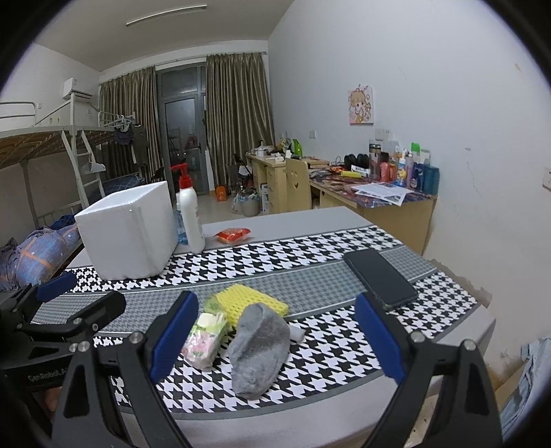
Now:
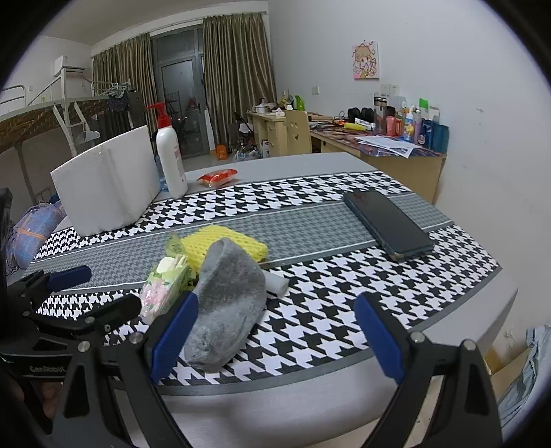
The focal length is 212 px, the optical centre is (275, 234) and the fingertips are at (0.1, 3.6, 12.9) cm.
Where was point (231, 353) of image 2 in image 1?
[268, 384]
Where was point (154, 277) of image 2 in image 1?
[198, 330]
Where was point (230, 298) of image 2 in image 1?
[266, 346]
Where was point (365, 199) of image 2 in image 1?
[362, 257]
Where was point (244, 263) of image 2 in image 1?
[277, 322]
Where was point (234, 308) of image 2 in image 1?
[268, 353]
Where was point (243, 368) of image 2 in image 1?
[277, 394]
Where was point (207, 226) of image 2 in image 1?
[231, 284]
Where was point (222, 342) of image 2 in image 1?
[263, 377]
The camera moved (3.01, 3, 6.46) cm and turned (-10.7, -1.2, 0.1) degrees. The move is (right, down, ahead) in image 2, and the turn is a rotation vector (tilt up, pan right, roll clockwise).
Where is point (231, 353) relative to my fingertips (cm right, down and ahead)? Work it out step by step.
Same point in image 1: (268, 384)
Lens distortion: too large to triangulate
Depth by eye ≈ 13.9 cm
Right of the camera ≈ -3.3 cm
Down from the camera ≈ 8.9 cm
Offset = (right, down, depth) - fingertips = (-3.3, 8.9, 13.9) - (0.1, 3.6, 12.9) = (-3.4, 5.3, 1.0) cm
Between the fingers? no
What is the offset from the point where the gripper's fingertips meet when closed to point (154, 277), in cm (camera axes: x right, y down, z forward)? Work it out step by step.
Same point in image 1: (198, 330)
Lens distortion: too large to triangulate
Depth by eye ≈ 17.9 cm
Right of the camera ≈ -11.8 cm
Down from the camera ≈ 4.2 cm
Offset = (right, down, depth) - fingertips = (-11.8, 4.2, 17.9) - (0.1, 3.6, 12.9) = (-11.9, 0.6, 5.0) cm
Between the fingers? no
